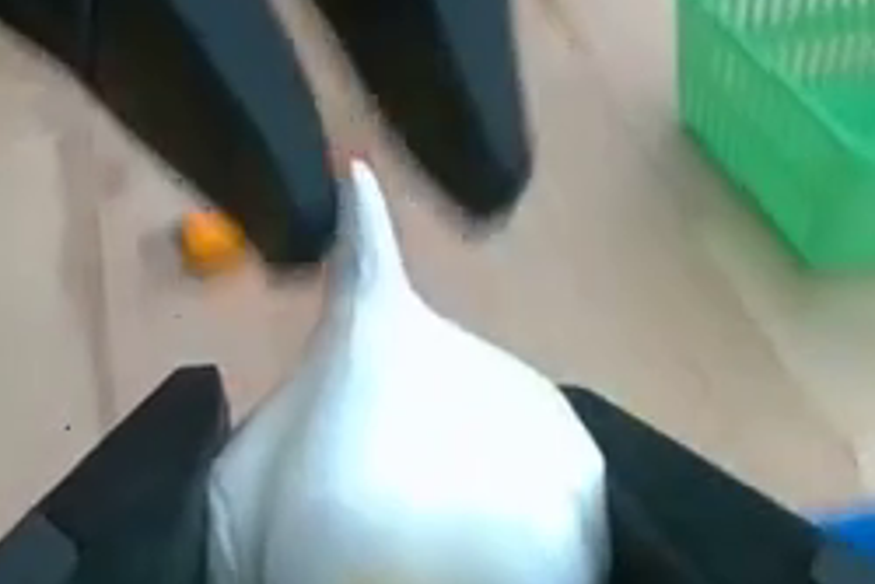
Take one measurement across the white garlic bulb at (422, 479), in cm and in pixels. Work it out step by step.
Physical span ≈ 2.8 cm
Opposite edges: (258, 407), (611, 562)
Span in pixels = √((611 - 258)² + (562 - 407)²) = 386 px
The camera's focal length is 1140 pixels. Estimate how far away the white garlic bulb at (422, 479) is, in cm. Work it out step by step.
Distance = focal length × physical span / span in pixels = 1140 × 2.8 / 386 = 8.3 cm
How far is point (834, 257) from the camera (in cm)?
34.3
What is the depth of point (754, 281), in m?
0.348
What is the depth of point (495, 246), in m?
0.357
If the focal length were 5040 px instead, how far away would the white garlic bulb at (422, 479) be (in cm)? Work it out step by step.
Distance = focal length × physical span / span in pixels = 5040 × 2.8 / 386 = 36.6 cm
